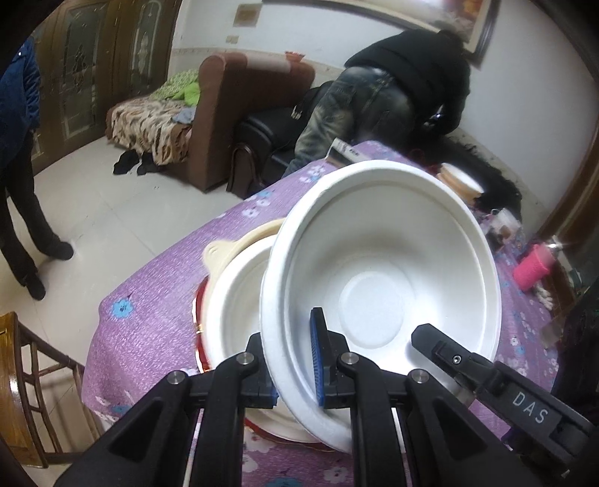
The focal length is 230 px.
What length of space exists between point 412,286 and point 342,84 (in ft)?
2.575

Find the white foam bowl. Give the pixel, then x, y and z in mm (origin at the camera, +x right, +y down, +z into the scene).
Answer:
(378, 285), at (52, 20, 139)

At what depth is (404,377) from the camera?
0.217 feet

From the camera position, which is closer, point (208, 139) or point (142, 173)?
point (208, 139)

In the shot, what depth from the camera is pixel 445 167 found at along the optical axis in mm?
498

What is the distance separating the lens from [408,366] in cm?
12.2

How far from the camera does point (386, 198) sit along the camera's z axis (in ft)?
0.418

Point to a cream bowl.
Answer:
(232,247)

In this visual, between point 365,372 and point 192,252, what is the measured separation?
207mm

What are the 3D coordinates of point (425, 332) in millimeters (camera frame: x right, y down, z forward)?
(75, 45, 114)

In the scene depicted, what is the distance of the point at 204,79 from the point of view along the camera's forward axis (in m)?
0.881

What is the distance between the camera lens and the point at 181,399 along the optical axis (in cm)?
5.2

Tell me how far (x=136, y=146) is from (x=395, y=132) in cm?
188.0

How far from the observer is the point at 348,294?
0.134 m

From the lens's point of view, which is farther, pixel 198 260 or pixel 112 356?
pixel 198 260

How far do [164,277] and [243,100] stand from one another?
128.8 cm

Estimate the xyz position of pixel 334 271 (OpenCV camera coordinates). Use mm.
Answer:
(22, 10, 133)

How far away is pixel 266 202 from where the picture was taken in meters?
0.300

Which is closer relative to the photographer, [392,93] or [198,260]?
[198,260]
